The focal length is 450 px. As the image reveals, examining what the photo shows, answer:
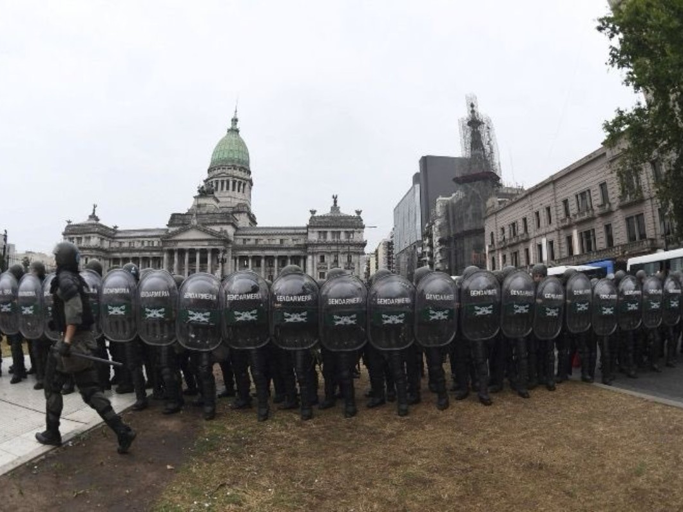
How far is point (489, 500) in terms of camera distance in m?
4.00

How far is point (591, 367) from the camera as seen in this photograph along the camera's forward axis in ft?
27.0

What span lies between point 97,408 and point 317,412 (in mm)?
3012

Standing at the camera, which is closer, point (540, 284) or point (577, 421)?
point (577, 421)

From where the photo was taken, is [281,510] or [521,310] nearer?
[281,510]

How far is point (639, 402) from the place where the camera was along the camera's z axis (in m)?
6.71

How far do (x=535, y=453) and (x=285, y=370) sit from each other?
11.2 ft

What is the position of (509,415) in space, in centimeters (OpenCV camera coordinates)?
(227, 216, 622)

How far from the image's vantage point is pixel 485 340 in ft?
23.1

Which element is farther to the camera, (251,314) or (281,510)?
(251,314)

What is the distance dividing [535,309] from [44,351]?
26.8ft

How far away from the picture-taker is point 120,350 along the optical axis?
7017 millimetres

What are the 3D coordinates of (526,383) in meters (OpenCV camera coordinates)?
(2.93, 2.03, 7.31)

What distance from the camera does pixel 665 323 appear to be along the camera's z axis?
9553mm

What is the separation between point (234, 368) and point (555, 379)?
5588 millimetres

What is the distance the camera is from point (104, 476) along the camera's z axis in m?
4.21

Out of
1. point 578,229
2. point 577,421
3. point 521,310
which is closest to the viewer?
point 577,421

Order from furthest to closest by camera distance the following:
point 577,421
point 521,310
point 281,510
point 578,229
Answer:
point 578,229
point 521,310
point 577,421
point 281,510

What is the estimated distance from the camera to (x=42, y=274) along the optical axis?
7.66 metres

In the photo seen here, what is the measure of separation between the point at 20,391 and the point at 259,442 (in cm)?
449

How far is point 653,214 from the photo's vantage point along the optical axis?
29825 mm

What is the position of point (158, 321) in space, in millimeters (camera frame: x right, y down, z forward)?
(-2522, 904, 6183)

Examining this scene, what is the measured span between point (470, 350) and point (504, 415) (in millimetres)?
1296
